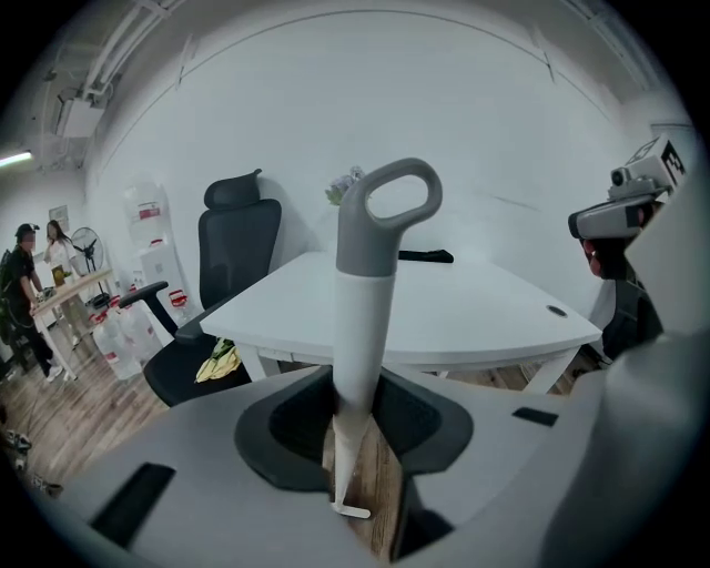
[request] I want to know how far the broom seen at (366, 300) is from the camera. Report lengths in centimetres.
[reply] Roughly 6.9 centimetres.
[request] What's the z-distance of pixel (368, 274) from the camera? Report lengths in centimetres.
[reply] 6.6 centimetres or so.
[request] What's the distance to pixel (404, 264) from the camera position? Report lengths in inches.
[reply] It's about 23.6 inches away.
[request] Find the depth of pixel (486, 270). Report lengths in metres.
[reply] Approximately 0.569 metres.
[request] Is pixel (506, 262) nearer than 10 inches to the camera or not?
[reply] no
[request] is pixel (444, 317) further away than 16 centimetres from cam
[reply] yes
